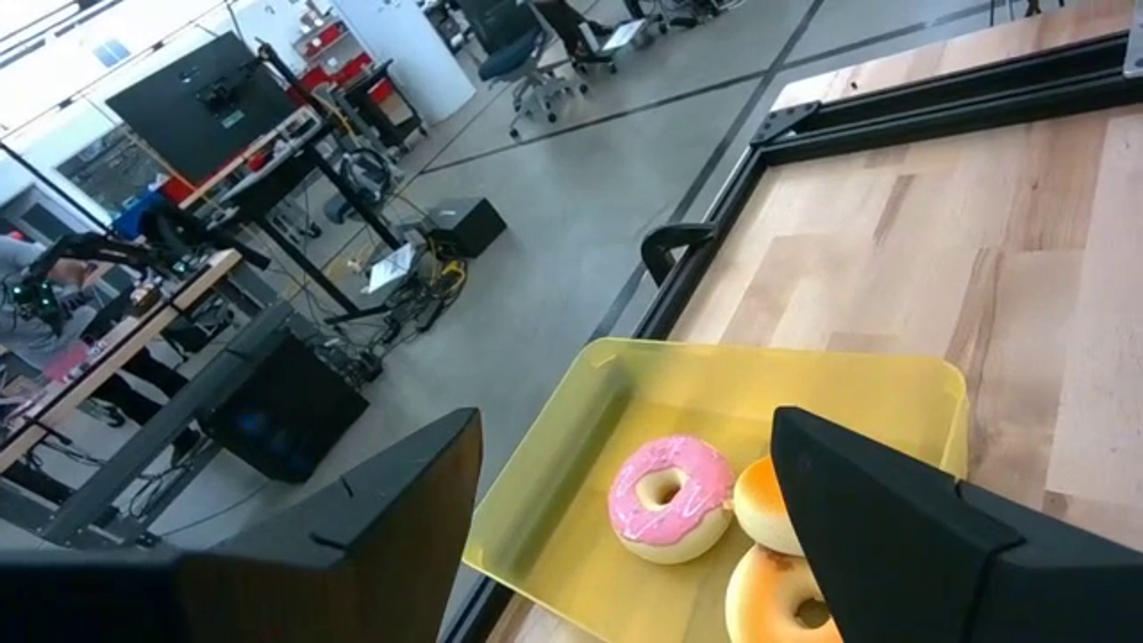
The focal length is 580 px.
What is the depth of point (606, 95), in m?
4.184
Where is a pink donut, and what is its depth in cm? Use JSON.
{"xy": [672, 488], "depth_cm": 37.1}
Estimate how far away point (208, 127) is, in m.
2.703
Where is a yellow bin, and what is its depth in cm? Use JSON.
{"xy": [645, 392], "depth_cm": 45.4}
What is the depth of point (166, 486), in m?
2.966
